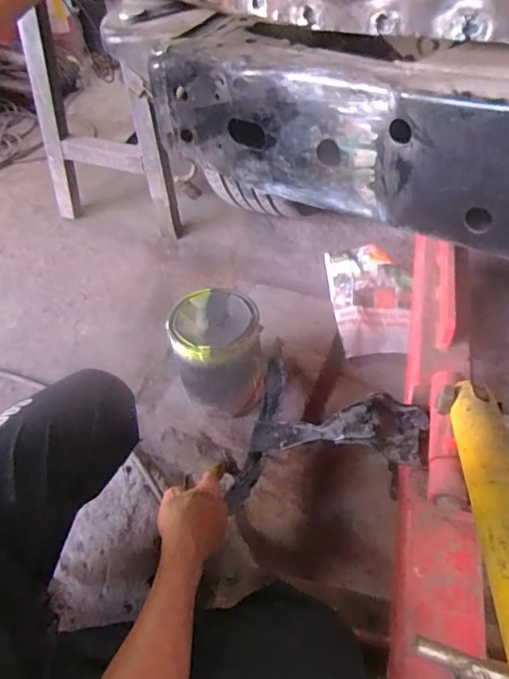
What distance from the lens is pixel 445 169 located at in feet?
1.176

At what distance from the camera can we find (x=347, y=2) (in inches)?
13.64

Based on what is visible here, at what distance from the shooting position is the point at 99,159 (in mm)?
1280

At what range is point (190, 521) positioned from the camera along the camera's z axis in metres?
0.547

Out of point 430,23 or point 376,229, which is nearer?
point 430,23

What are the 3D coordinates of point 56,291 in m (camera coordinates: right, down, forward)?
(-0.504, -0.122, 1.276)

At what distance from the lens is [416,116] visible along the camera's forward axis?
1.148 ft

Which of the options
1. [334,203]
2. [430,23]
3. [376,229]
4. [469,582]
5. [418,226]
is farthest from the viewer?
[376,229]

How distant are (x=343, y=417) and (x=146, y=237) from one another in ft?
2.883

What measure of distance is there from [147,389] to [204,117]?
69.9 cm

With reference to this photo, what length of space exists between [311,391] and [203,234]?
0.605 meters

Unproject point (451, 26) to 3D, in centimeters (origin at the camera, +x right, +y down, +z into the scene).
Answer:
(12.7, -20.2, 32.5)

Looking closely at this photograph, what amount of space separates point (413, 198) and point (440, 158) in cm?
3.9

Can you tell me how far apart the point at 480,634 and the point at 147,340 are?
2.801 feet

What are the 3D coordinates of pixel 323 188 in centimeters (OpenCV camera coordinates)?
(6.0, -13.2, 43.8)

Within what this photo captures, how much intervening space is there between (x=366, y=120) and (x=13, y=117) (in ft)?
6.110

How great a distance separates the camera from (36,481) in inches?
25.68

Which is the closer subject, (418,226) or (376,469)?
(418,226)

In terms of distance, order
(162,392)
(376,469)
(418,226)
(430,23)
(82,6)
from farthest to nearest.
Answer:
1. (82,6)
2. (162,392)
3. (376,469)
4. (418,226)
5. (430,23)

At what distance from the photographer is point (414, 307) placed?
966 mm

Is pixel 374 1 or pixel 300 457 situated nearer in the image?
pixel 374 1

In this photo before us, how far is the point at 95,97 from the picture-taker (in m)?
1.996

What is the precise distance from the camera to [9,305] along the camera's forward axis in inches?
49.43
